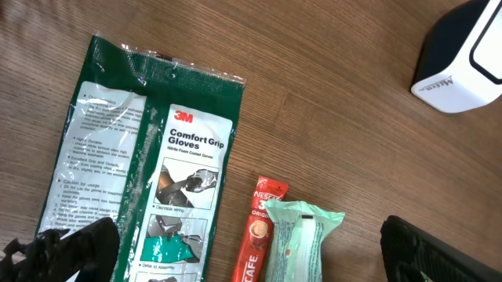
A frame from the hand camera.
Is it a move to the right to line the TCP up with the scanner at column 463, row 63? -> yep
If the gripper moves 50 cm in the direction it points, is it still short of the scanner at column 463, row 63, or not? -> nope
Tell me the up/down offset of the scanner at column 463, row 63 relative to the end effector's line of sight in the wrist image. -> 2.8 cm up
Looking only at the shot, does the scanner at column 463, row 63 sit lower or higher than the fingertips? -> higher
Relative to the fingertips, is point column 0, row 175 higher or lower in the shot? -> higher
